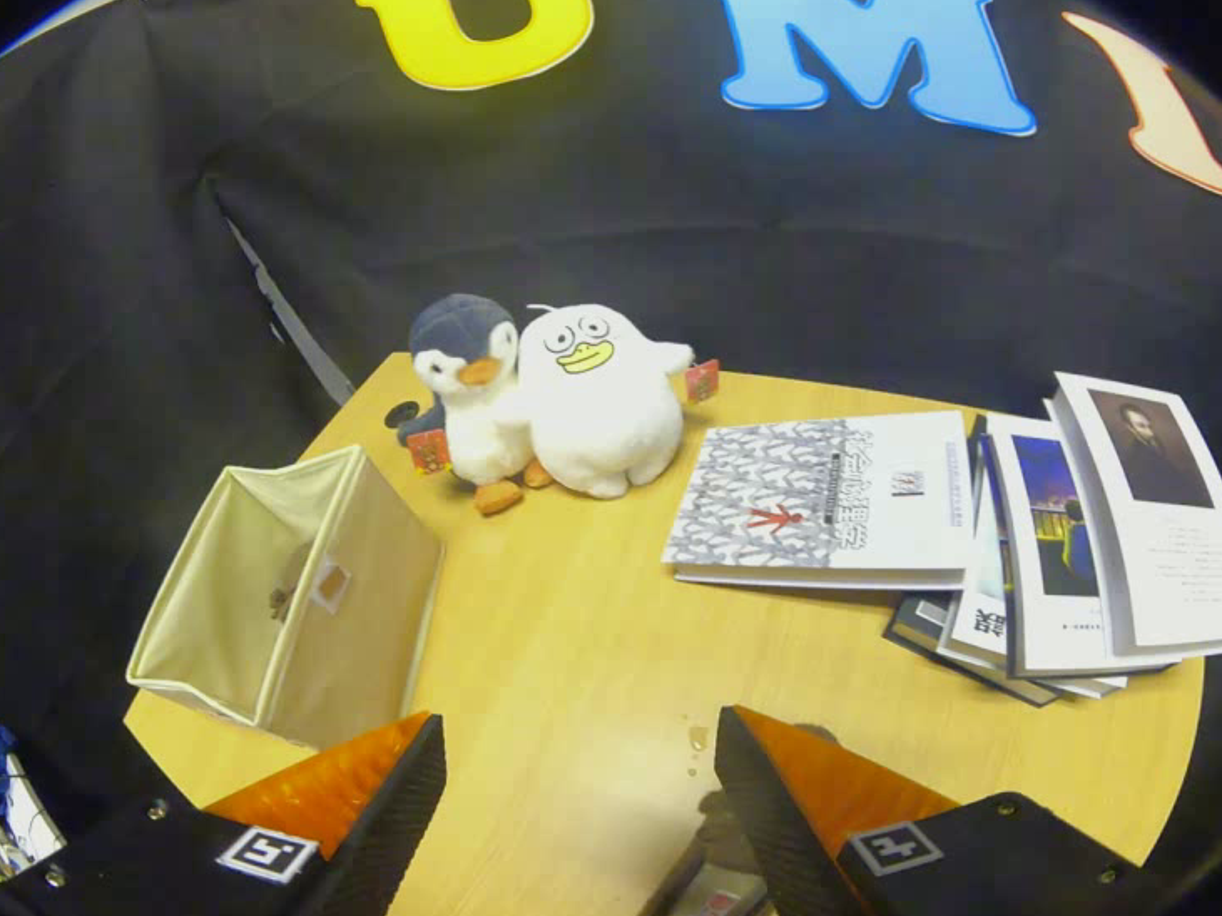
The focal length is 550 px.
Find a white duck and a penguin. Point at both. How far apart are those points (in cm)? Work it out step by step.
White duck: pixel (597, 400), depth: about 46.7 cm
Penguin: pixel (472, 395), depth: about 48.5 cm
Offset across the image: about 11.4 cm
Depth offset = 48.5 - 46.7 = 1.8 cm
Distance = sqrt(offset across the image^2 + depth offset^2) = sqrt(11.4^2 + 1.8^2) = 11.5 cm
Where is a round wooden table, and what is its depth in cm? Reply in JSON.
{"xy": [584, 637], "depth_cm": 45.9}
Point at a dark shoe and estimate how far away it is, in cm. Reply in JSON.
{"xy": [704, 905], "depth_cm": 26.6}
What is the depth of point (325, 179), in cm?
64.1
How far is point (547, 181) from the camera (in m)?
0.566
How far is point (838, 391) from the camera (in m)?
0.566
